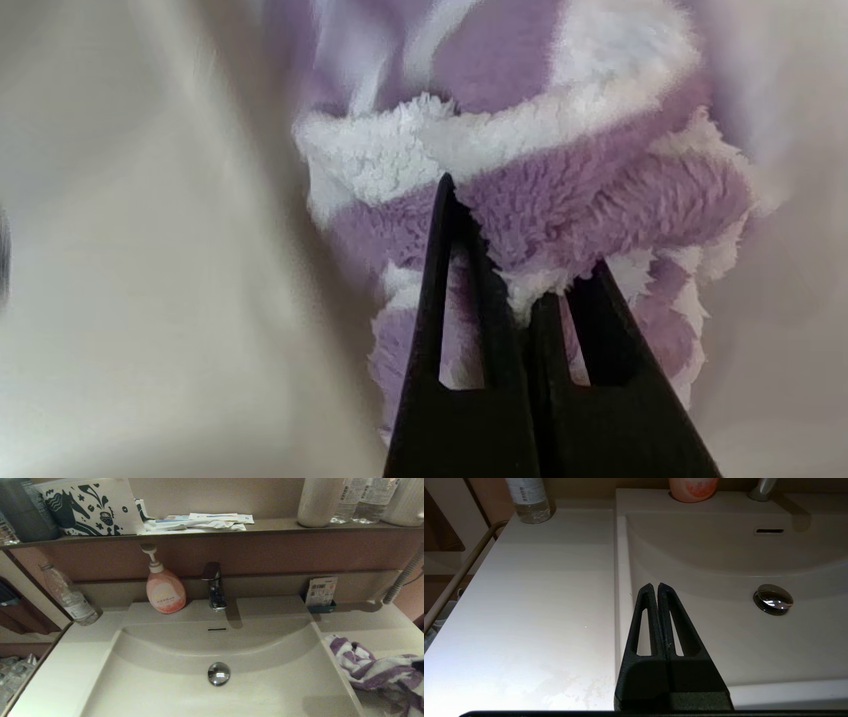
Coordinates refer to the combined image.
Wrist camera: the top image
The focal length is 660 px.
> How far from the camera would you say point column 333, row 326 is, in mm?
~249 mm
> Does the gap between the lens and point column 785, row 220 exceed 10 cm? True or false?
true
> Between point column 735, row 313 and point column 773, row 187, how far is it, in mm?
~47 mm
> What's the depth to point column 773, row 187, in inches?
~8.7 in
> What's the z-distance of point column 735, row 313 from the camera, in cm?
~23.2 cm
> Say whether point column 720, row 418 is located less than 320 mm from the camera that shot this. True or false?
true
